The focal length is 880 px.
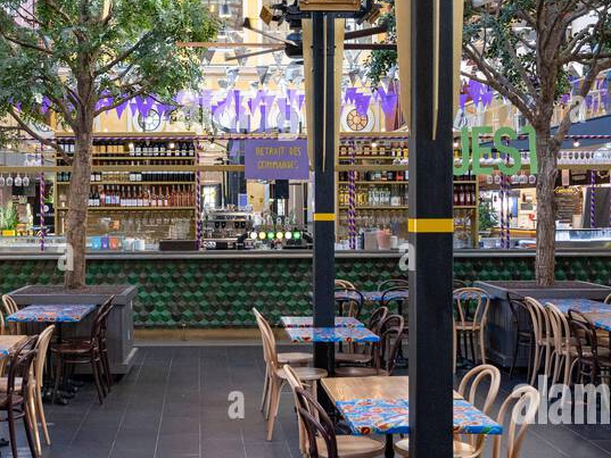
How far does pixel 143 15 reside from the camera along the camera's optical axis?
8.51m

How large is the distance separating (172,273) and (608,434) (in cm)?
566

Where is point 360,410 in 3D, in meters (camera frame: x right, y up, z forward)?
(0.25, -0.87, 4.35)

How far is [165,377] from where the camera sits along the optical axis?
8.87m

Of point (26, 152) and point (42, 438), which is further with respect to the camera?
point (26, 152)

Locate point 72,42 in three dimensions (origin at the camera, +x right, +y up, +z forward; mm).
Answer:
(-2326, 1858, 8486)

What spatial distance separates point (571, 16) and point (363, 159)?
14.6ft

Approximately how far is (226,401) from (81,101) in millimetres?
3489

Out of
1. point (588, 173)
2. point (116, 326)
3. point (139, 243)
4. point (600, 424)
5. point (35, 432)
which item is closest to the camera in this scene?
point (35, 432)

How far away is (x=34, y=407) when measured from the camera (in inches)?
241

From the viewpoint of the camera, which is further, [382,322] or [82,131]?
[82,131]

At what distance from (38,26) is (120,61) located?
908 mm

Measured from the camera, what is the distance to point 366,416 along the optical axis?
423 centimetres

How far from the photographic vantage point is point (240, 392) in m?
8.10

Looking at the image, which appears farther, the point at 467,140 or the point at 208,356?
the point at 467,140

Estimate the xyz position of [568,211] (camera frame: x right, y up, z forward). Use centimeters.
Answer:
(545, 39, 1885)

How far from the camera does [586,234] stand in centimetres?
1476

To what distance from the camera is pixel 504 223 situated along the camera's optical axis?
1217cm

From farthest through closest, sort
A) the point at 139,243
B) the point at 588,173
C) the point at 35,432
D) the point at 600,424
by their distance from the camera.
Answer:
the point at 588,173, the point at 139,243, the point at 600,424, the point at 35,432

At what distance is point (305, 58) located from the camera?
286 inches

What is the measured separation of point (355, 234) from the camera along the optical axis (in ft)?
39.8

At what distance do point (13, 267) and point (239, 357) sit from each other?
313 centimetres

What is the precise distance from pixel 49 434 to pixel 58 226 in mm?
7625
